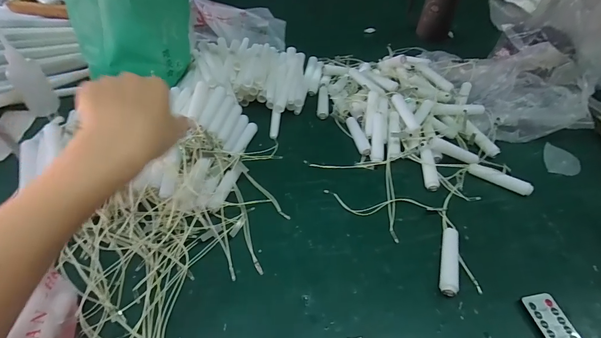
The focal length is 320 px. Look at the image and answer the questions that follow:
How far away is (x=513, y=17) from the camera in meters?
0.636

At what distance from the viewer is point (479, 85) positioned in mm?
638

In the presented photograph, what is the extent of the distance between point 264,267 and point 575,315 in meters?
0.367

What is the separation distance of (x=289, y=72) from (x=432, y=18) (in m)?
0.478

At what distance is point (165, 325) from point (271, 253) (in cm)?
13.8

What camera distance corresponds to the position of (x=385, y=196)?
47.9 cm

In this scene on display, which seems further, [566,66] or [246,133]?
[566,66]

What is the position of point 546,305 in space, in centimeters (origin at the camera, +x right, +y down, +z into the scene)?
(28.4, 15.8, 37.2)

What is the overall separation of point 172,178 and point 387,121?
1.186ft

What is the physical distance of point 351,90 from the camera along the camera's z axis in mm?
634

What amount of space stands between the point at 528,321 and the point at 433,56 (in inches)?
22.40

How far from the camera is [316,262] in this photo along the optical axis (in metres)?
0.402

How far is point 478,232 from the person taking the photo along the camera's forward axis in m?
0.438

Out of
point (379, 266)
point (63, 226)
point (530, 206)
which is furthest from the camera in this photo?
point (530, 206)

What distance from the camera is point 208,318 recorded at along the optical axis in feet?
1.155

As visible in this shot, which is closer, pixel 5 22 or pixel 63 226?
pixel 63 226

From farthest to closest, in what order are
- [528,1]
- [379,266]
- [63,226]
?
[528,1], [379,266], [63,226]

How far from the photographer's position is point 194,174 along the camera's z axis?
43.3 centimetres

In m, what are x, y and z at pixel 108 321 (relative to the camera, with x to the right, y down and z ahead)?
(-0.204, 0.162, 0.343)

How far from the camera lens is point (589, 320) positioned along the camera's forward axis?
37.2 cm

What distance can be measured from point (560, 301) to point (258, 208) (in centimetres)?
38.5

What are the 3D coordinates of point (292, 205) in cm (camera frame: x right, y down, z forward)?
(-1.2, 5.3, 46.4)

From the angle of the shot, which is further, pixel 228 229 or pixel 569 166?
pixel 569 166
